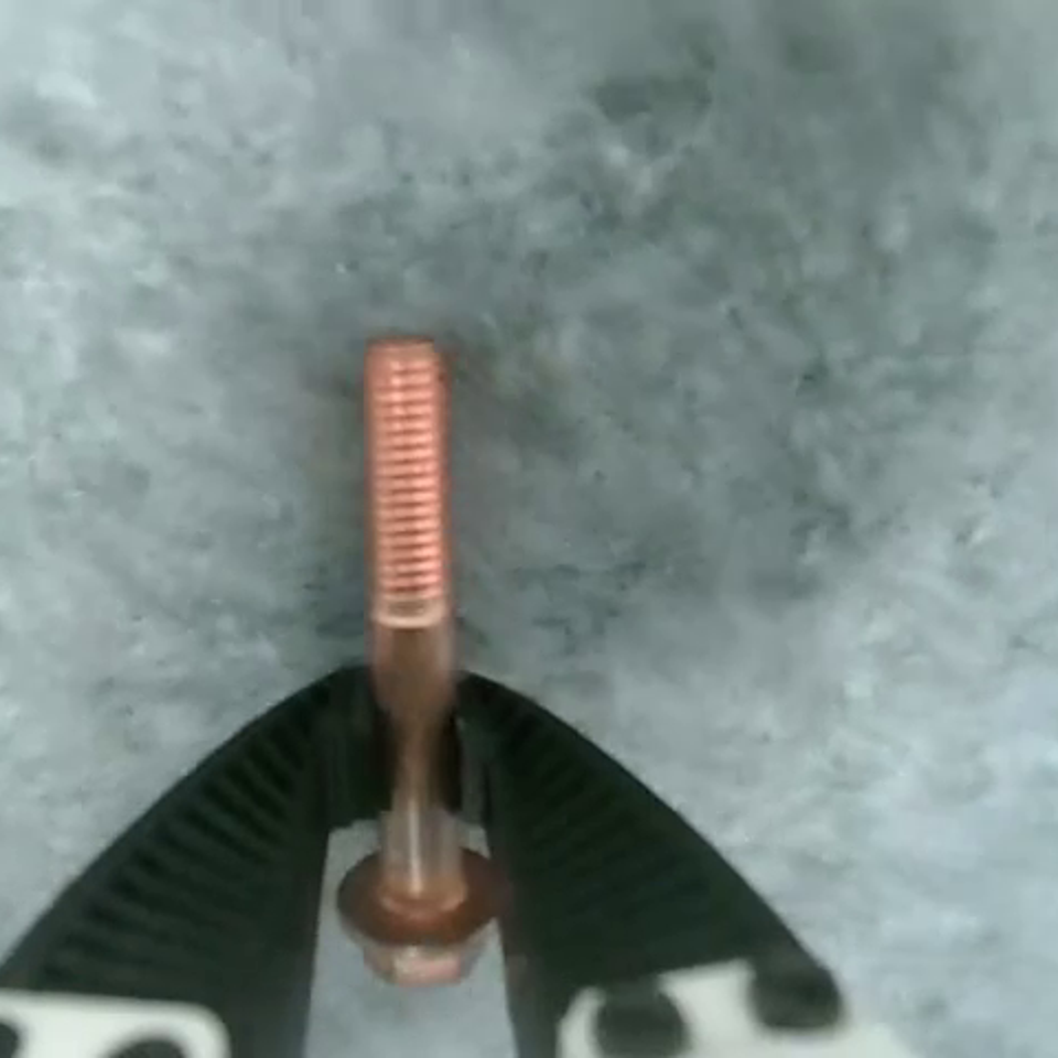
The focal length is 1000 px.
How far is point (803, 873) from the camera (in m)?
0.139
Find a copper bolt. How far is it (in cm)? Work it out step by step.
Pixel: (408, 510)
Endpoints: (415, 340), (415, 981)
Span in the image = 981 - 340 = 641 px
Real span: about 7.4 cm
Depth = focal length * real span / span in the image = 1000 * 7.4 / 641 = 11.5 cm
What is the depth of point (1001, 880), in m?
0.139
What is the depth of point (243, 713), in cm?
12.8
